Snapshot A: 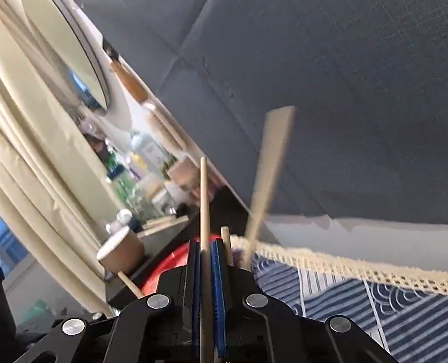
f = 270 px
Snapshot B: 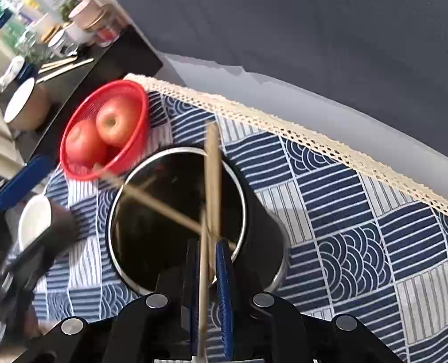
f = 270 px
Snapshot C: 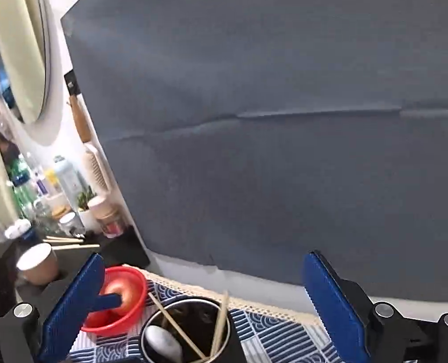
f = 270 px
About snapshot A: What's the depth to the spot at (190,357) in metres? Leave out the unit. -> 0.066
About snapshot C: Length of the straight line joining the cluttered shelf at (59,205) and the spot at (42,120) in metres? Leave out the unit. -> 0.279
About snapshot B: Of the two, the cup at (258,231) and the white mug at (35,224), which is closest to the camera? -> cup
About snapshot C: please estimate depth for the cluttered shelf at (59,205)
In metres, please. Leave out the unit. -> 0.751
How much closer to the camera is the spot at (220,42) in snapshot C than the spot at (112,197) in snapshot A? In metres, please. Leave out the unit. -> 0.772
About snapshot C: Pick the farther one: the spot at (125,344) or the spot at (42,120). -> spot at (42,120)
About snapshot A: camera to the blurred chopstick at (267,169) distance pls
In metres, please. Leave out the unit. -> 0.367
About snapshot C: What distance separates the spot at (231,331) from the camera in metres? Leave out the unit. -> 0.245
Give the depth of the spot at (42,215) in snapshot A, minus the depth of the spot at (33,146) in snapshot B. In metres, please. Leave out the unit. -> 0.461
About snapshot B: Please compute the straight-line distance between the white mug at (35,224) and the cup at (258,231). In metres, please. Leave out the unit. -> 0.370
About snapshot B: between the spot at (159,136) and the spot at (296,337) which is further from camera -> spot at (159,136)
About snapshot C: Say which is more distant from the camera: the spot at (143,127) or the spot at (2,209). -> spot at (2,209)
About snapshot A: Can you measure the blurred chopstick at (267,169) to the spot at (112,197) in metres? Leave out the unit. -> 0.905
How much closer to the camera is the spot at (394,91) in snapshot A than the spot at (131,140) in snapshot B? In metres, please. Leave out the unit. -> 0.176
